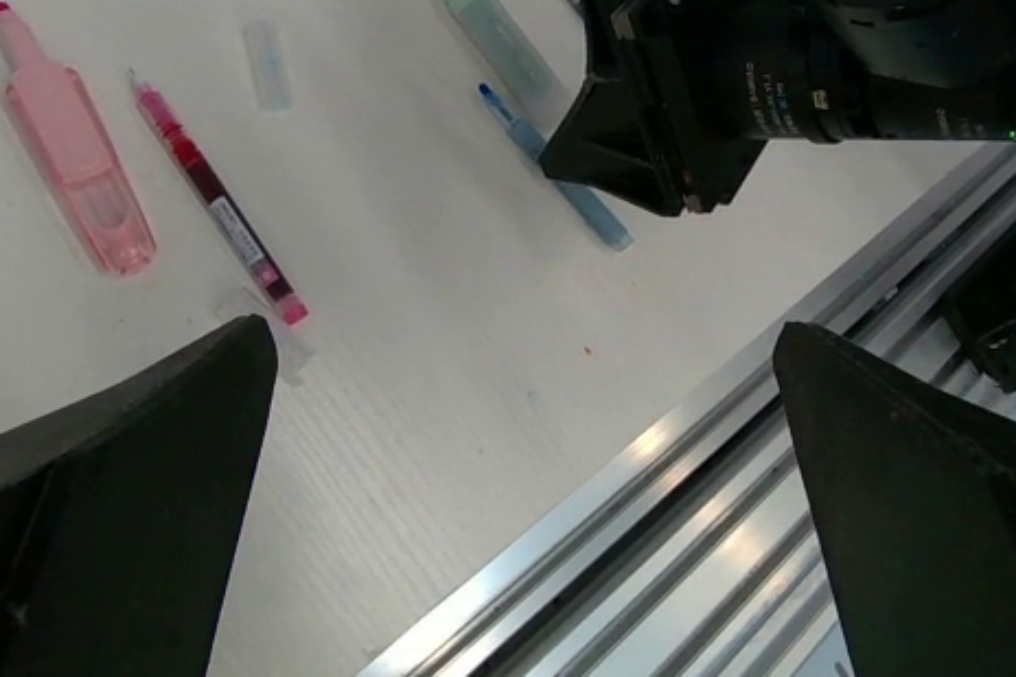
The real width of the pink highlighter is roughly 27 millimeters.
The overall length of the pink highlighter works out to 118 millimeters.
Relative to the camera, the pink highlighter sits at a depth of 320 millimeters.
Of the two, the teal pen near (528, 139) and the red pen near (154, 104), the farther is the teal pen.
